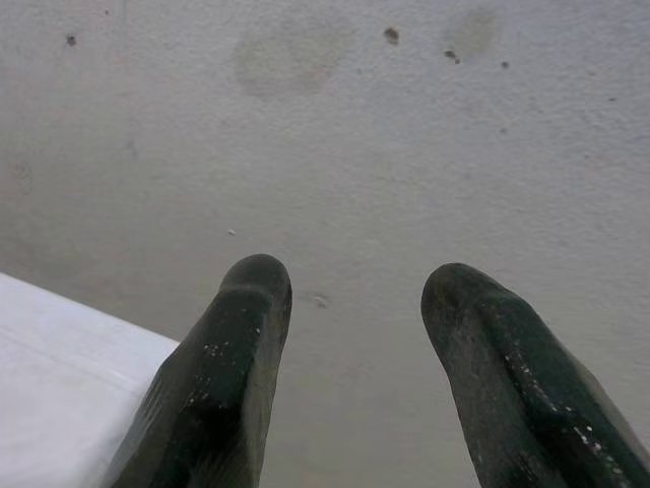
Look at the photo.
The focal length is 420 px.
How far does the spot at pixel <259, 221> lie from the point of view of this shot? About 0.32 m.
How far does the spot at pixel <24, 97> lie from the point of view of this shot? About 0.35 m.
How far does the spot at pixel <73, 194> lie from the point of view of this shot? About 0.38 m.
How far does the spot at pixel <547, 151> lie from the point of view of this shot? About 0.23 m.
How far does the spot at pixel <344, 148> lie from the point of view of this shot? About 0.27 m.
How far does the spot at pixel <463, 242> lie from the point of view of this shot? About 0.26 m.
